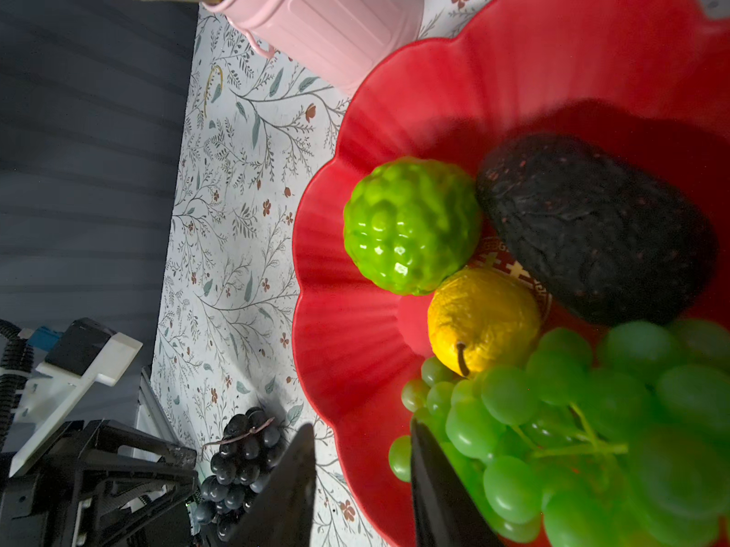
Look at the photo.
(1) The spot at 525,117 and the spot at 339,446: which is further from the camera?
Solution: the spot at 339,446
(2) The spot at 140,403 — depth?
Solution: 62.6 cm
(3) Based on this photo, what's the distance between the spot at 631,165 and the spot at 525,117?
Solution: 6.5 cm
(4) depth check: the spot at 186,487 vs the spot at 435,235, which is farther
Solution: the spot at 186,487
